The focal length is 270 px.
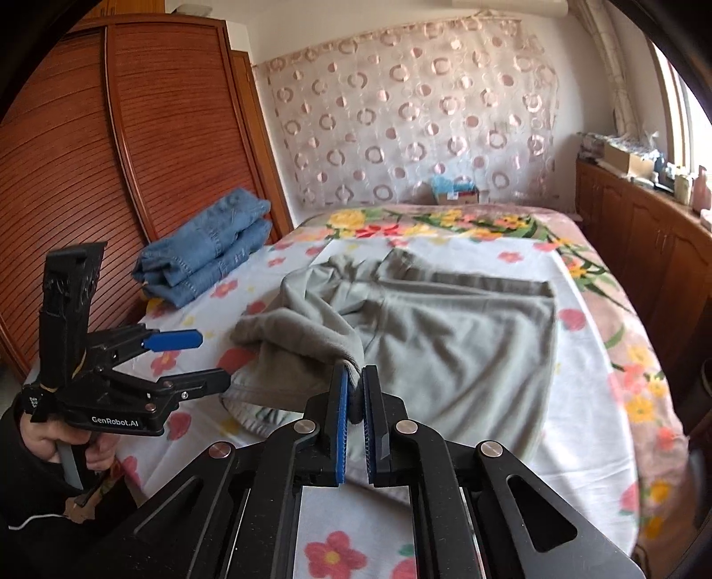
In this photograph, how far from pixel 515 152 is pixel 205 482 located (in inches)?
82.71

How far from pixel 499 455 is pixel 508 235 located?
1.116 meters

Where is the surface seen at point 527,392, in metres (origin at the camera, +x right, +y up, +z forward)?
(0.126, -0.062, 0.171)

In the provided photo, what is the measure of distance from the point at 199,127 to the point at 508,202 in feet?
6.265

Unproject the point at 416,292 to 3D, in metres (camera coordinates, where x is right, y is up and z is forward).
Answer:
(0.068, 0.016, 0.306)

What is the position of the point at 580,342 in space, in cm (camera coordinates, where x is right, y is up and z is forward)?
(20.8, -3.2, 19.7)

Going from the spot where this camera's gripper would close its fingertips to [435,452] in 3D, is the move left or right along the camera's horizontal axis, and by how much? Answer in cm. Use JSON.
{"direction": "right", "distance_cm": 2.0}

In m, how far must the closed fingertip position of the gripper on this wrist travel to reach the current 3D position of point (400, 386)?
0.079

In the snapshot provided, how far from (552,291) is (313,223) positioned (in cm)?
126.9

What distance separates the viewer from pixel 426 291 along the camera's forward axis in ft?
0.995

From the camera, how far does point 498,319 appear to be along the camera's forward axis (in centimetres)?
24.1

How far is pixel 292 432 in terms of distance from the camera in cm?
7.6

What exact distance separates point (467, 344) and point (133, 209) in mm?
1026

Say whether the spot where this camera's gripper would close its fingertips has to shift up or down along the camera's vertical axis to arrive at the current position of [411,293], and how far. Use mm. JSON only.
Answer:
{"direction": "up", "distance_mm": 51}

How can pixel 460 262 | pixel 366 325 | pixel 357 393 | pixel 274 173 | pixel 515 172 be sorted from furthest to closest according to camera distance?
pixel 274 173
pixel 515 172
pixel 460 262
pixel 366 325
pixel 357 393

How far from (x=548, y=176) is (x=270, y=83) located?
221.3cm

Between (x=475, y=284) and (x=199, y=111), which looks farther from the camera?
(x=199, y=111)

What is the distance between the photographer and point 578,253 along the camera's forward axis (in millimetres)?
778

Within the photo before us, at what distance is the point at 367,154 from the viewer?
6.075ft

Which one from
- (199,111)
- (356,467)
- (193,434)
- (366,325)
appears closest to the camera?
(356,467)

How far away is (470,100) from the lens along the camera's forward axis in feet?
4.519

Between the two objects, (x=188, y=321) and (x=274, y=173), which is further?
(x=274, y=173)

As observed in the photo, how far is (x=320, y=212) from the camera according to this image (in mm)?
2271

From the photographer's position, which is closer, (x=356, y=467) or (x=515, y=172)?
(x=356, y=467)

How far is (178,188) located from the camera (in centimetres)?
84.7

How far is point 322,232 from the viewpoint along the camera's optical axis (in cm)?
126.2

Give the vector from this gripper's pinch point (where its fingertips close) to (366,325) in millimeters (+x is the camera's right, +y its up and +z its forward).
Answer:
(10, 19, 141)
